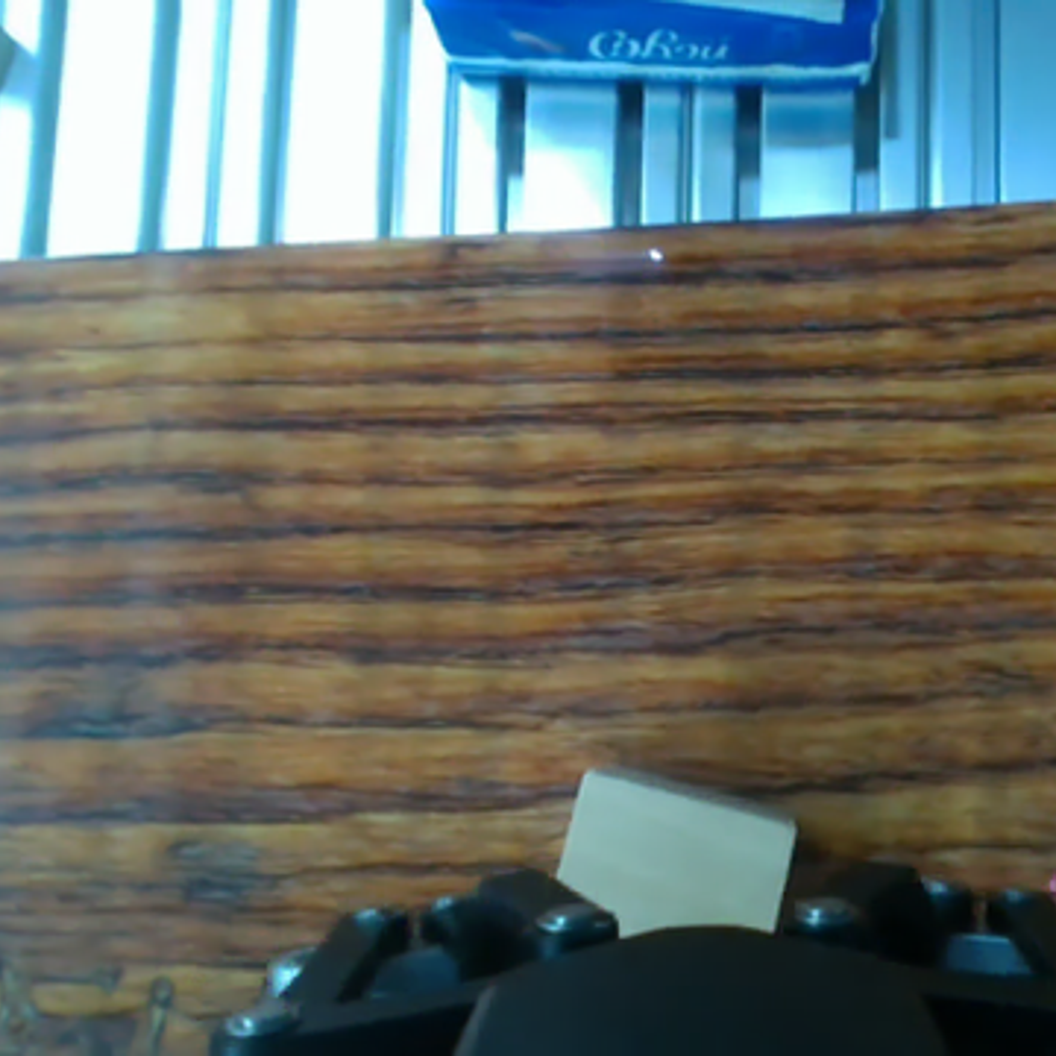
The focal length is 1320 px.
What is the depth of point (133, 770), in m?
0.423
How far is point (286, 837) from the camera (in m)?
0.418
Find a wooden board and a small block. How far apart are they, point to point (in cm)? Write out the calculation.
Wooden board: at (951, 529), depth ≈ 42.6 cm
Small block: at (676, 860), depth ≈ 35.8 cm
Gap in the image plane ≈ 12.4 cm
Depth gap = 42.6 - 35.8 = 6.8 cm
Straight-line distance = sqrt(gap in the image plane^2 + depth gap^2) = sqrt(12.4^2 + 6.8^2) = 14.1 cm
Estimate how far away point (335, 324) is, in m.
0.441
